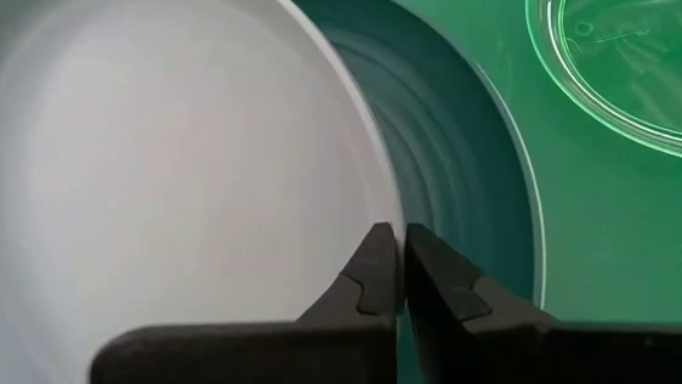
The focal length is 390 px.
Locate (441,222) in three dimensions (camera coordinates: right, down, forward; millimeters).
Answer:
(41, 13, 162)

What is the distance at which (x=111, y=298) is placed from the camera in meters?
0.149

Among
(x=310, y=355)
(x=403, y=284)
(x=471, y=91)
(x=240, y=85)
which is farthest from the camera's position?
(x=471, y=91)

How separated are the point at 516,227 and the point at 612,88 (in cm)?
7.9

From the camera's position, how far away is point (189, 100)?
13.5cm

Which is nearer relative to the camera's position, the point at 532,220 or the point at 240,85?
the point at 240,85

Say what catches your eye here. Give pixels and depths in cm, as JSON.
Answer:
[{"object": "dark green plate", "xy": [481, 173], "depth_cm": 16.5}]

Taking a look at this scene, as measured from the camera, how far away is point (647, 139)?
158 millimetres

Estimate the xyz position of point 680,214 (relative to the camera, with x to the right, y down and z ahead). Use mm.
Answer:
(132, 9, 146)

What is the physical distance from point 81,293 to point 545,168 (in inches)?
7.57

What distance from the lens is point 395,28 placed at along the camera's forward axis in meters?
0.184

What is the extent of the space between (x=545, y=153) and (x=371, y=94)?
8.1 cm

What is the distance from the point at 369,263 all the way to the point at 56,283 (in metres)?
0.139

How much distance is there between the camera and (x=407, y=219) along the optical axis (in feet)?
0.535

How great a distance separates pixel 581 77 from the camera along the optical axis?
0.172m

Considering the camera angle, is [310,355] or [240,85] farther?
[240,85]

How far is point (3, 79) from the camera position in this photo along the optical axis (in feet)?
0.492

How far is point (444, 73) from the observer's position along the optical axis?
0.179 m
